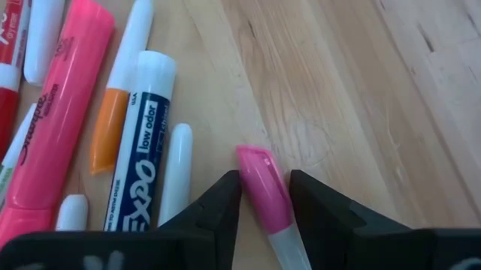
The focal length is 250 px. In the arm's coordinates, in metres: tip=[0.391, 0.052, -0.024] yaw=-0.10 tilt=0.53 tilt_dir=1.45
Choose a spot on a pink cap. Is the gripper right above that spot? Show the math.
Pink cap: pixel (258, 176)
Where the gripper would land: (265, 177)
Gap right in the image ≈ -0.004 m
Gap up in the image ≈ 0.001 m
Image right, in the arm's axes = (cos(yaw), sin(yaw)) = (cos(-0.10), sin(-0.10)) = (0.995, -0.100)
Image up, in the arm's axes = (-sin(yaw), cos(yaw)) = (0.100, 0.995)
Move = gap right × image right + gap up × image up = -0.004 × (0.995, -0.100) + 0.001 × (0.100, 0.995) = (-0.004, 0.001) m
New position = tip + move = (0.391, 0.052) + (-0.004, 0.001) = (0.387, 0.053) m
Distance to move = √((-0.004)² + 0.001²) = 0.004 m
Lined up (within 0.02 m)? 0.004 < 0.02, so yes
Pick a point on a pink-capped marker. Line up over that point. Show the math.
Pink-capped marker: pixel (264, 193)
Where the gripper would land: (265, 177)
Gap right in the image ≈ -0.001 m
Gap up in the image ≈ -0.006 m
Image right, in the arm's axes = (cos(yaw), sin(yaw)) = (cos(-0.10), sin(-0.10)) = (0.995, -0.100)
Image up, in the arm's axes = (-sin(yaw), cos(yaw)) = (0.100, 0.995)
Move = gap right × image right + gap up × image up = -0.001 × (0.995, -0.100) + (-0.006) × (0.100, 0.995) = (-0.002, -0.006) m
New position = tip + move = (0.391, 0.052) + (-0.002, -0.006) = (0.389, 0.046) m
Distance to move = √((-0.002)² + (-0.006)²) = 0.006 m
Lined up before moving (within 0.02 m)? 0.006 < 0.02, so yes
